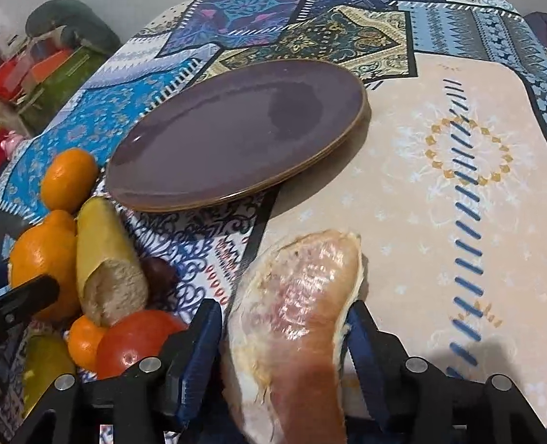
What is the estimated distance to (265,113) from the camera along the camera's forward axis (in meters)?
0.212

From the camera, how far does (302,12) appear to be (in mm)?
352

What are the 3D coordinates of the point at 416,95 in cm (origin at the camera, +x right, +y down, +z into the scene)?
(9.8, -8.8, 17.7)

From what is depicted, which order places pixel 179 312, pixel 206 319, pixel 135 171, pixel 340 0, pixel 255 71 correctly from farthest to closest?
pixel 340 0 → pixel 255 71 → pixel 135 171 → pixel 179 312 → pixel 206 319

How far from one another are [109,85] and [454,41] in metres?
0.489

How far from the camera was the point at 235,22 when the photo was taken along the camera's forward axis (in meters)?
0.377

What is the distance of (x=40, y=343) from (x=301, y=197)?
0.585 feet

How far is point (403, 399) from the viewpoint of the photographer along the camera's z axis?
61mm

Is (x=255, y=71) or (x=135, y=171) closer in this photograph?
(x=135, y=171)

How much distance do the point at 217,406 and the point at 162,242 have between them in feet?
0.330

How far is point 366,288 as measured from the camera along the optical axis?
12.2 centimetres

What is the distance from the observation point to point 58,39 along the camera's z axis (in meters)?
0.987

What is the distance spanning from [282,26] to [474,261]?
373mm

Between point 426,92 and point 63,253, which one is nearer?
point 63,253

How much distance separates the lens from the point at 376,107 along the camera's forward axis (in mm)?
182

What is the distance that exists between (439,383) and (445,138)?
14.0 cm

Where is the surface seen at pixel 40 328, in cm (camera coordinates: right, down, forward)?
(-14.7, 6.5, 13.8)

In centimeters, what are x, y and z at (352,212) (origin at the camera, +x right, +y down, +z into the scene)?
(3.9, -0.5, 14.3)

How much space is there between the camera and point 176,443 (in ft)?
0.328

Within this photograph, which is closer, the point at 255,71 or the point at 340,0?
the point at 255,71

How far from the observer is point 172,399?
6.5 cm

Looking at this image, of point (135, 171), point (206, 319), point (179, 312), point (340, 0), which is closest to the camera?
point (206, 319)
